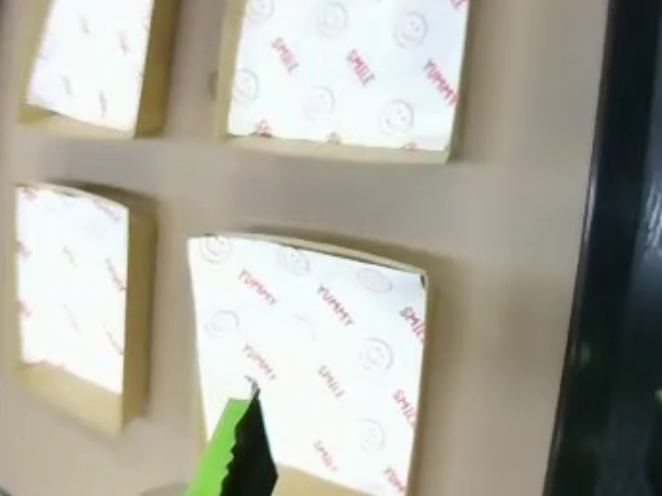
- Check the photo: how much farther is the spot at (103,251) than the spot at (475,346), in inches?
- It's 4.4 inches farther away.
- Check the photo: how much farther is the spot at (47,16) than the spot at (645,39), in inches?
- It's 8.5 inches farther away.
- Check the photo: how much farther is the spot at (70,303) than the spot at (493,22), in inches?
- It's 6.3 inches farther away.
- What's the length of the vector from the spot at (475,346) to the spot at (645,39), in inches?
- ~6.4 inches
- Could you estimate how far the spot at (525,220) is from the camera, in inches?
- The depth is 12.2 inches.
